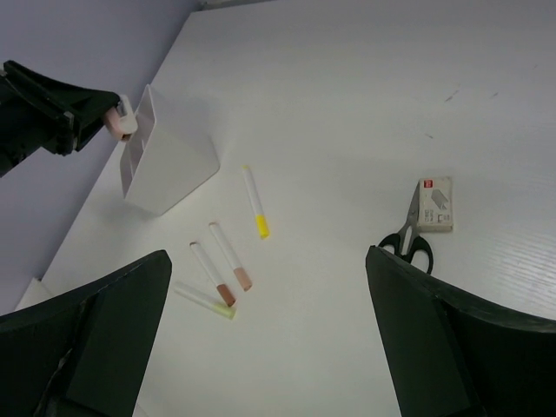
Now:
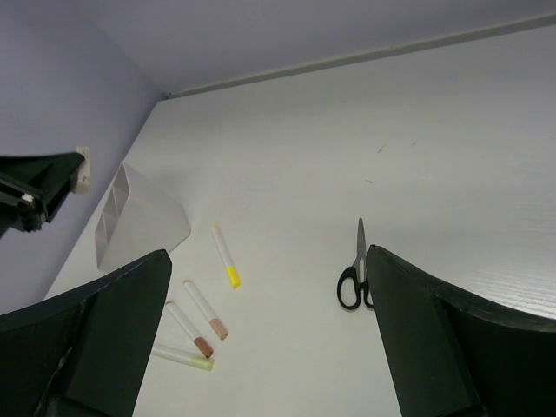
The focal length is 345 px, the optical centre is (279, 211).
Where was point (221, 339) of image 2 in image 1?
[245, 290]
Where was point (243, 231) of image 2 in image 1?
[276, 176]
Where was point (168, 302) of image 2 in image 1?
[192, 242]
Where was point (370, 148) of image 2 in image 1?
[436, 94]
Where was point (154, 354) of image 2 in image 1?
[175, 291]
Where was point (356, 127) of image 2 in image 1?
[422, 64]
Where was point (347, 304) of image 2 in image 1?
hidden
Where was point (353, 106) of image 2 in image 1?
[421, 36]
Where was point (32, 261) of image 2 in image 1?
[61, 182]
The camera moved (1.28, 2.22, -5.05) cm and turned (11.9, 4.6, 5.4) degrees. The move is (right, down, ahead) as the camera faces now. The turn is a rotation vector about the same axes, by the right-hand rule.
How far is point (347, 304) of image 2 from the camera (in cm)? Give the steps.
Same point in image 1: hidden, so can't triangulate
Estimated depth ≈ 39.0 cm
